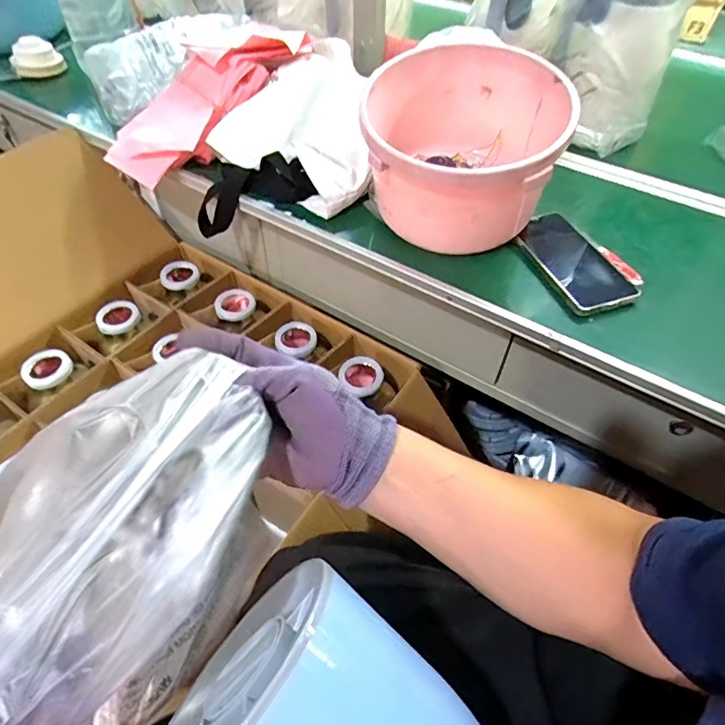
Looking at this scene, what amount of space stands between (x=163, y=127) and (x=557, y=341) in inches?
23.94

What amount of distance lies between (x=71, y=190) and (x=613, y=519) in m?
0.832

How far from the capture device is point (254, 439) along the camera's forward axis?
299mm

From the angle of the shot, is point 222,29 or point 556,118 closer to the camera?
point 556,118

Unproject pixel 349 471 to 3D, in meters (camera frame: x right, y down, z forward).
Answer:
(-0.009, 0.071, 0.324)

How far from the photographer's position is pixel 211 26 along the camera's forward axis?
2.853ft

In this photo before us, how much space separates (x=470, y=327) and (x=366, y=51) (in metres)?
0.500

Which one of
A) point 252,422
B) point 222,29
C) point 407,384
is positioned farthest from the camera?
point 222,29

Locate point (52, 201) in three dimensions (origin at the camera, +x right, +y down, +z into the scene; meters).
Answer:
(-0.467, -0.243, 0.755)

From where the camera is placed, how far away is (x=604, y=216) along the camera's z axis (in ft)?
2.192

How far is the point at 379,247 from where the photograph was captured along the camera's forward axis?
2.053 ft

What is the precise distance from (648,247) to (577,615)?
466 mm

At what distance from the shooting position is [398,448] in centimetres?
33.8

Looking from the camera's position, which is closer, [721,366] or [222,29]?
[721,366]

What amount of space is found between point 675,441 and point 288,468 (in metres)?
0.445

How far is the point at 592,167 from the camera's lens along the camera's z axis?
0.742 m

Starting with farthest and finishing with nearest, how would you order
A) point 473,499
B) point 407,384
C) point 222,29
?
point 222,29 > point 407,384 > point 473,499

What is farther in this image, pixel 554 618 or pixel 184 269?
pixel 184 269

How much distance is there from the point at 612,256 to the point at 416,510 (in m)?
0.427

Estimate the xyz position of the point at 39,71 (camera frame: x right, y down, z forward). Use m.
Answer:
(-0.583, -0.526, 0.905)

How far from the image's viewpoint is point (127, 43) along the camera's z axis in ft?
2.629

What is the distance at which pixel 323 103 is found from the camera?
67.6cm

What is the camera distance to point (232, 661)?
0.299 m
